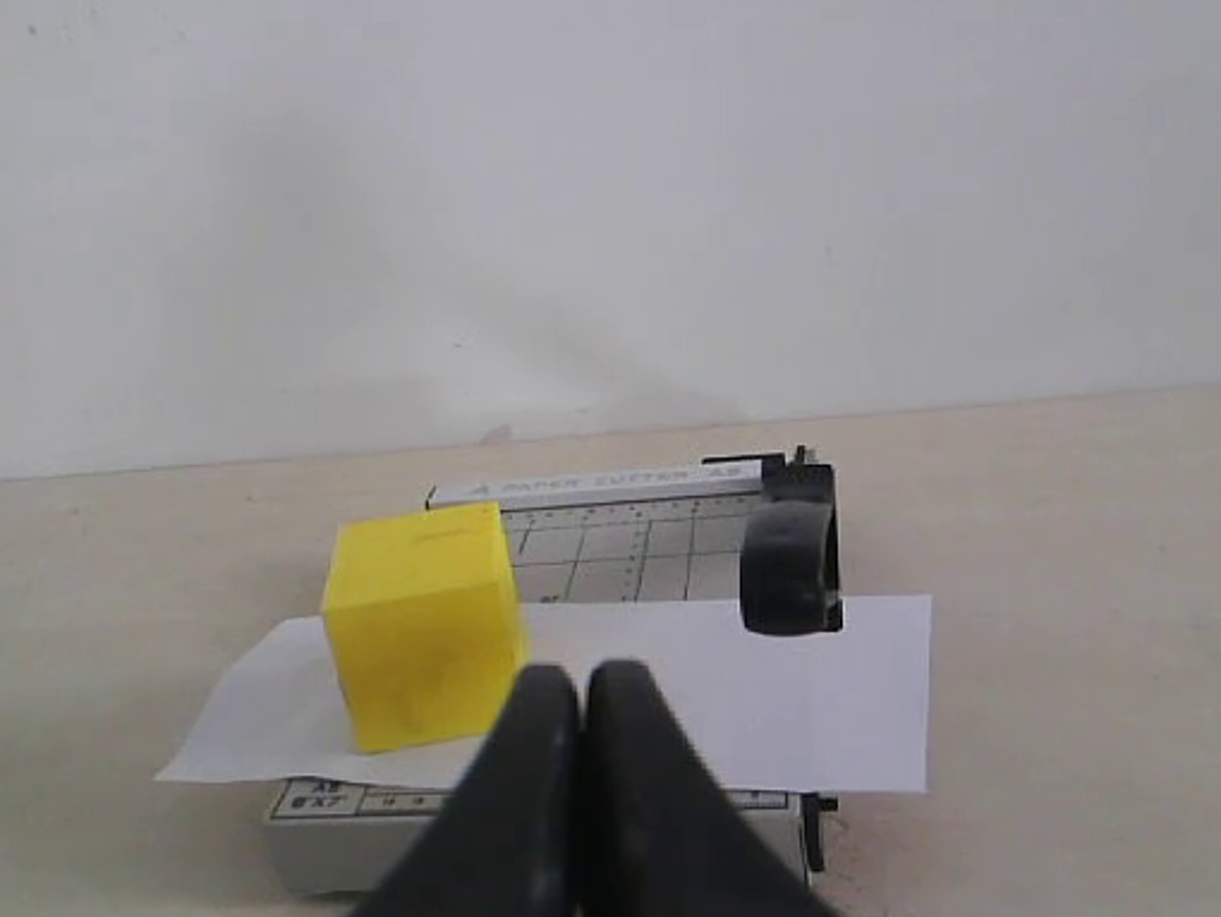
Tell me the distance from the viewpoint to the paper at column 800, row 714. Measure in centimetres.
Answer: 39 cm
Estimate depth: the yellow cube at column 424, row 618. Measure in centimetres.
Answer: 39 cm
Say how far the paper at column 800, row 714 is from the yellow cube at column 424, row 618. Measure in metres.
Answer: 0.13 m
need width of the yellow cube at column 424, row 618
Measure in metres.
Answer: 0.06 m
